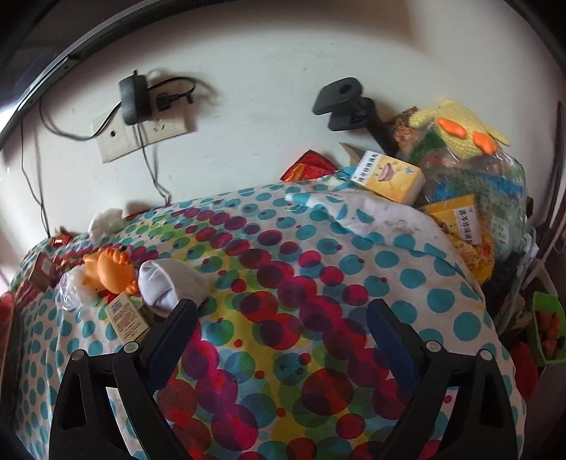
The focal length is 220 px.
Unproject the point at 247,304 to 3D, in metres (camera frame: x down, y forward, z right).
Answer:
(0.054, 0.177, -0.029)

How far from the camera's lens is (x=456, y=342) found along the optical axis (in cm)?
11.2

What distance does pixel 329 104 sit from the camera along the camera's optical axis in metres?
0.238

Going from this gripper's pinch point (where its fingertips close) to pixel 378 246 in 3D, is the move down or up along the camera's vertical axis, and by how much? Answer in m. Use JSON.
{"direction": "up", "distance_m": 0.030}

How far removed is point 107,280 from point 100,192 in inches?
9.59

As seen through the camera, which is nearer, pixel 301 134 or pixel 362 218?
pixel 362 218

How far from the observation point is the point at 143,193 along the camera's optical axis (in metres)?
0.327

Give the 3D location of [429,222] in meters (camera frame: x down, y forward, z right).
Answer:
(-0.019, 0.189, 0.153)

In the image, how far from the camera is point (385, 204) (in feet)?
0.722

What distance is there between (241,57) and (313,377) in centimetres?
37.9

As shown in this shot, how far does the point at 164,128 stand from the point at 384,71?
1.230 ft

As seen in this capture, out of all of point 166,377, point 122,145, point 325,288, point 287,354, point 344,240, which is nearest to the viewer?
point 166,377

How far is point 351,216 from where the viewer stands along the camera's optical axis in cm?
23.2

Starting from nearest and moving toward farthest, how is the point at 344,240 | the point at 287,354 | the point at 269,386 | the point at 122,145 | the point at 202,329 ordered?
the point at 269,386 → the point at 287,354 → the point at 202,329 → the point at 344,240 → the point at 122,145

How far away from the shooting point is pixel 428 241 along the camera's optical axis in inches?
7.00

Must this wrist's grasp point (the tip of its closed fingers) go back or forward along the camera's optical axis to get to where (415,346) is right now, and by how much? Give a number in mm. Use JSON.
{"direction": "back", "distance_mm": 64}

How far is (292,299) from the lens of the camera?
0.586 ft

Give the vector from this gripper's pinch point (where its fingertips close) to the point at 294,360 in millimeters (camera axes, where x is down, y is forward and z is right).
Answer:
(47, 7, 8)

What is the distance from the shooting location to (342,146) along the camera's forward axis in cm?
33.9

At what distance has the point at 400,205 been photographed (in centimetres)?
21.2

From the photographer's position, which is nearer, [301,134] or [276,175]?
[301,134]

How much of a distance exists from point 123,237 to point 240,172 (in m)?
0.224

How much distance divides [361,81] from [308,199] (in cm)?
23.7

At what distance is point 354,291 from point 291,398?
0.338 ft

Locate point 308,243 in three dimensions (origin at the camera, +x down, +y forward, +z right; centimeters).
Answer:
(0.3, 23.2, 2.8)

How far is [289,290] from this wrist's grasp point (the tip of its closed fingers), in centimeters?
5.9

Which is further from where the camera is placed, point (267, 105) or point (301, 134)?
point (301, 134)
